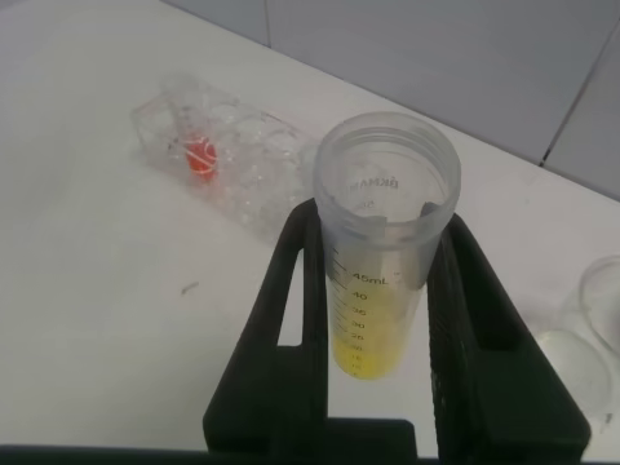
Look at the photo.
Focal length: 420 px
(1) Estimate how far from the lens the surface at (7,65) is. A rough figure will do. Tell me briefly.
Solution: From the viewpoint of this photo, the surface at (7,65) is 61 cm away.
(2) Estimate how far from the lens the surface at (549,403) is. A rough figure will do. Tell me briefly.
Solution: From the viewpoint of this photo, the surface at (549,403) is 6 cm away.
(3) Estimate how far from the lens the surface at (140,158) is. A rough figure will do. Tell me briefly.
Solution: From the viewpoint of this photo, the surface at (140,158) is 49 cm away.
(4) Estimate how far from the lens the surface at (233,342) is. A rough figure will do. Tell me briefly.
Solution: From the viewpoint of this photo, the surface at (233,342) is 35 cm away.
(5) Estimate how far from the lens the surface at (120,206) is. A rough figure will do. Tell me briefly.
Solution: From the viewpoint of this photo, the surface at (120,206) is 44 cm away.
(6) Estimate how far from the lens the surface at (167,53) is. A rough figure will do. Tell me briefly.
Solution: From the viewpoint of this photo, the surface at (167,53) is 62 cm away.
